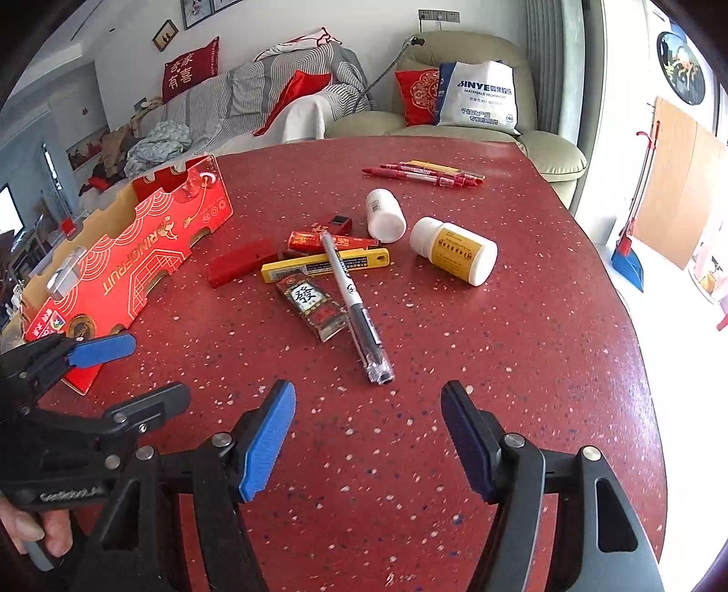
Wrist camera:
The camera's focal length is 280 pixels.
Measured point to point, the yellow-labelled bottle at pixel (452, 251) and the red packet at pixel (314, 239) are 4.3 inches apart.
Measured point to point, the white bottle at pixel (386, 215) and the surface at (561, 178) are 33.3 inches apart.
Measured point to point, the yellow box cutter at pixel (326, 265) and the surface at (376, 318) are 2.5 inches apart.
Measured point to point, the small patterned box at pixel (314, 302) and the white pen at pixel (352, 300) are 1.1 inches apart.
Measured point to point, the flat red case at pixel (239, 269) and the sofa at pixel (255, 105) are 69.8 inches apart.
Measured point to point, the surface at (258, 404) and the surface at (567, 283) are 9.9 inches apart.
